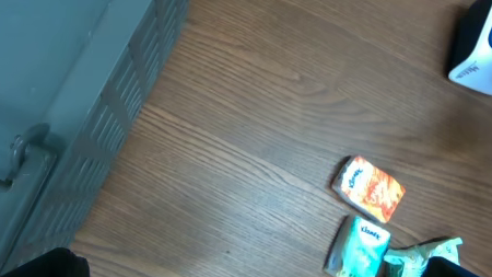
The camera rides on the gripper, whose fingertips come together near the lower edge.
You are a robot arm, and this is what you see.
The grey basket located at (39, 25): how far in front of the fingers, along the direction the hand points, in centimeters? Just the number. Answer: 34.1
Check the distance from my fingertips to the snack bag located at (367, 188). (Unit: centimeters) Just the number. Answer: 35.5
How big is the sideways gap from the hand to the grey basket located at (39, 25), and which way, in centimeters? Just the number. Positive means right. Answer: -23.7
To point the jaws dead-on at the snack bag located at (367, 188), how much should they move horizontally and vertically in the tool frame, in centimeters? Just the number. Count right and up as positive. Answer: (13.8, -15.9)
